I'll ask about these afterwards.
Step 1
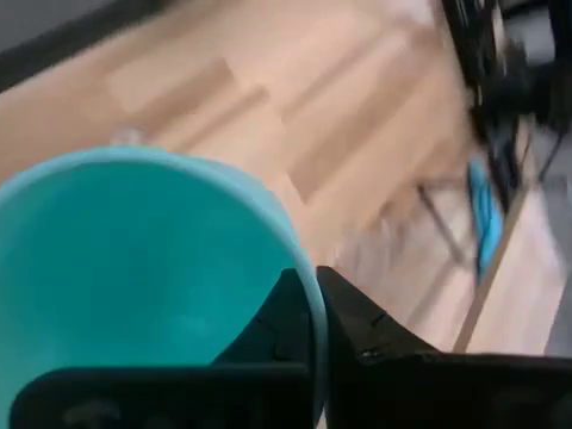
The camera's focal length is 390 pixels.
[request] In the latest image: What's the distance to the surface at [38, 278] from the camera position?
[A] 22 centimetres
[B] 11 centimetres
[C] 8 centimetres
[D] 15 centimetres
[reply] B
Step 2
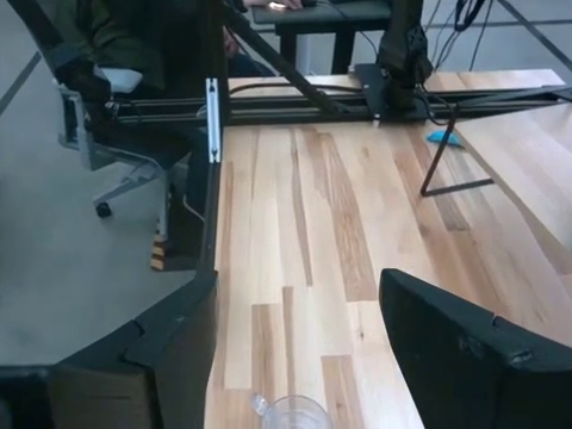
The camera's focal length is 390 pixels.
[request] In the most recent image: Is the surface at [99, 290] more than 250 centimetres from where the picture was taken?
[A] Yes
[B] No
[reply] B
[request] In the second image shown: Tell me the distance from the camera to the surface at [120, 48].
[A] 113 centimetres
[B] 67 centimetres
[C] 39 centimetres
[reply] A
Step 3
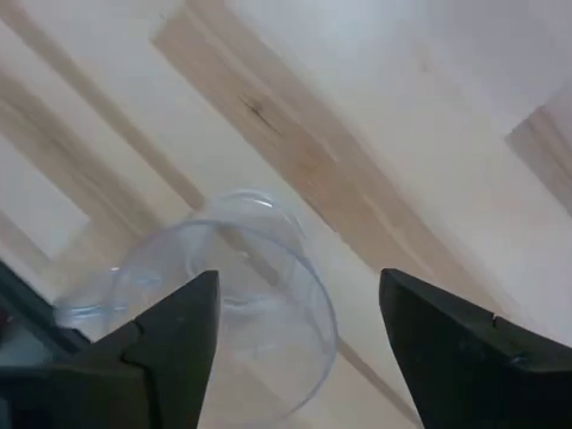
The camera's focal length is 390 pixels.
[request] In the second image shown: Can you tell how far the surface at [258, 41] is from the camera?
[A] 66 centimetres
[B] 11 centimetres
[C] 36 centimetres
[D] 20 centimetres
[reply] A
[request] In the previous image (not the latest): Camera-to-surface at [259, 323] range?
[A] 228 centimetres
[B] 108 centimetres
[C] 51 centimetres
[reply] C
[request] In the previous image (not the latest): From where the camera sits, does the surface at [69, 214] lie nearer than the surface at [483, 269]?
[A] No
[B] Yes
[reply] A
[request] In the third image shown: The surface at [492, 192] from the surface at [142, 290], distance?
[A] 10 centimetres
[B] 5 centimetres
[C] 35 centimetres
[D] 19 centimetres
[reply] D
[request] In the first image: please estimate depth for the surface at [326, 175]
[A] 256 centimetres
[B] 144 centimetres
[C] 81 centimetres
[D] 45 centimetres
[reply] D
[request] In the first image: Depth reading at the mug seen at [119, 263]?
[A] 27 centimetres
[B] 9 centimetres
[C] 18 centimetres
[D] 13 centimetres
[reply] D
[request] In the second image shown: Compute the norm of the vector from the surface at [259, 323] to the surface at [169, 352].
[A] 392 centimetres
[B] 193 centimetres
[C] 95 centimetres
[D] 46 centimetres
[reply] D
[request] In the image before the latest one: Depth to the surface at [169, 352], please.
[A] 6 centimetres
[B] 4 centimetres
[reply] A
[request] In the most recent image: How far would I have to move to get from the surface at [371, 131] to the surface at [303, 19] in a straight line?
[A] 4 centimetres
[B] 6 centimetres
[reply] B
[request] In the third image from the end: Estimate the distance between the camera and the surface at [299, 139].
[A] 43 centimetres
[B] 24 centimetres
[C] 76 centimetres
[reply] A
